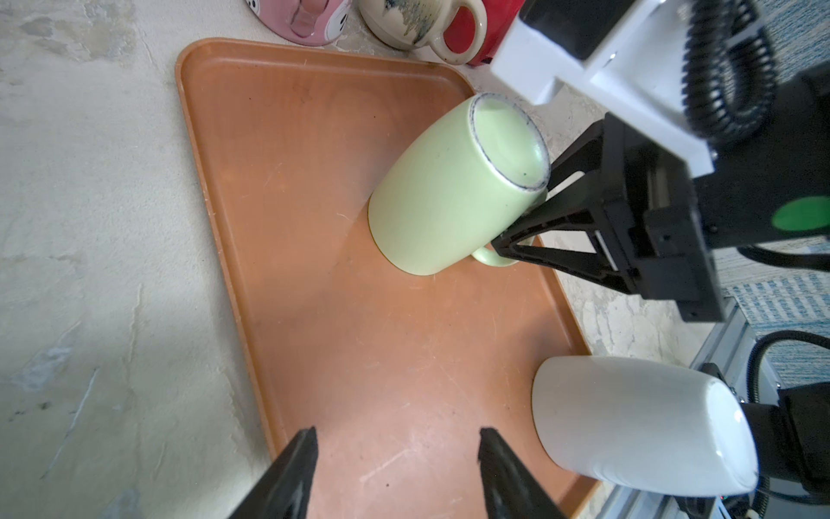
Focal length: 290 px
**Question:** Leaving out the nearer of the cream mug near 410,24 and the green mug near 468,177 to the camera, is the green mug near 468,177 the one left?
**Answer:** no

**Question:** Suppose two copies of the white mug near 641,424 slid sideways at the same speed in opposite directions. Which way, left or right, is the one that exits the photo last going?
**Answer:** left

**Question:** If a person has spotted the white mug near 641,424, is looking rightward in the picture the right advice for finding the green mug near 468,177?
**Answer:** no

